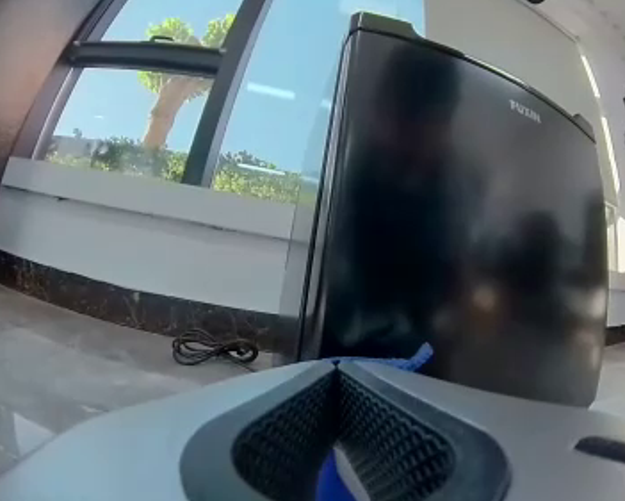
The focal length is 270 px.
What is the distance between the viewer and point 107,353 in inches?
17.68

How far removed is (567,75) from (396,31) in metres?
2.43

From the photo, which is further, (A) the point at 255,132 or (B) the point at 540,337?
(A) the point at 255,132

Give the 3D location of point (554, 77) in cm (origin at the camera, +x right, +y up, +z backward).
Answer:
(173.4, 123.6, -127.5)

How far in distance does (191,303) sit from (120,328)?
0.651ft

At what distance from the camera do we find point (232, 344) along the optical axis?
565 millimetres

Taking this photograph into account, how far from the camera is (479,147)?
21.6 cm

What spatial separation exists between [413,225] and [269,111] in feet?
3.50

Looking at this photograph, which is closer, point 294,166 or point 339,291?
point 339,291

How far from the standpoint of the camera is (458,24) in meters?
1.16

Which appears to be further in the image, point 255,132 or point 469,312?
point 255,132

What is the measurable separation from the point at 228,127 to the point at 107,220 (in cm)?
61.3

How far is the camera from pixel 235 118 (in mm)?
1036

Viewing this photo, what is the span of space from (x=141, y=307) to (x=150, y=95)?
969mm

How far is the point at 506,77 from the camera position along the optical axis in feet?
0.75

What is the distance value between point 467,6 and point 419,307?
2108mm

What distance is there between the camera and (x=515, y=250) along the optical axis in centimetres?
21.6

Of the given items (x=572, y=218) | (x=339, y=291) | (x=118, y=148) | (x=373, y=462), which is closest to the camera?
(x=373, y=462)

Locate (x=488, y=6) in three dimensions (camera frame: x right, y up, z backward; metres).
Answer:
(1.208, 1.705, -1.220)

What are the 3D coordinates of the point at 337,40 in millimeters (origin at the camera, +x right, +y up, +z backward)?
(111, 1071, -1141)

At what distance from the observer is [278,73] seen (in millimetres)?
1078

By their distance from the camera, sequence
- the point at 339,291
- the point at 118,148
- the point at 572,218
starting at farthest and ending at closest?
the point at 118,148, the point at 572,218, the point at 339,291

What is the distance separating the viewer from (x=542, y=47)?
128.0cm
